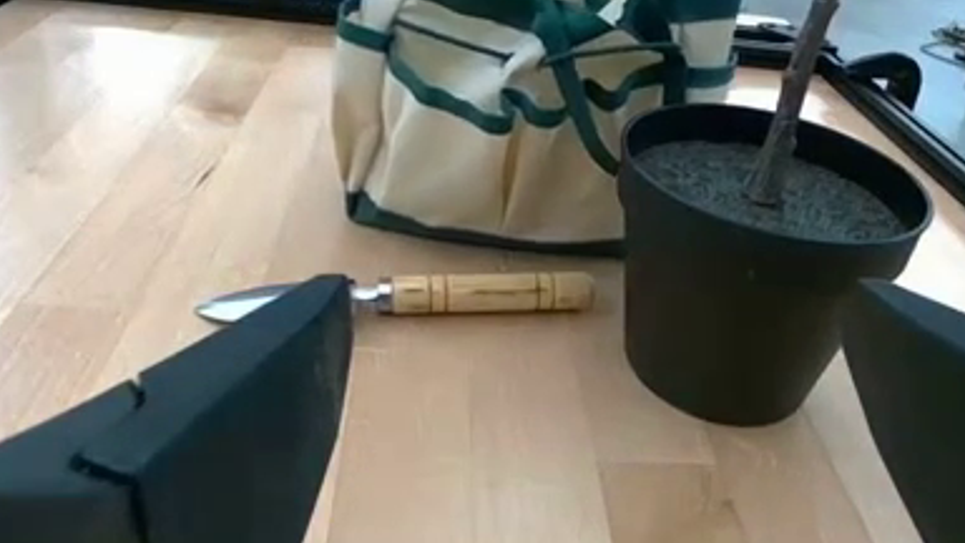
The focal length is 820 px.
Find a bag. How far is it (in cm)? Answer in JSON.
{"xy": [526, 33], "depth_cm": 35.7}
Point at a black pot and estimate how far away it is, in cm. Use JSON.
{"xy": [740, 290], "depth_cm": 28.6}
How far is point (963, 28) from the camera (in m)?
3.668
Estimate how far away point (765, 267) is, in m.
0.276
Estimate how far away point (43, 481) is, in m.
0.056
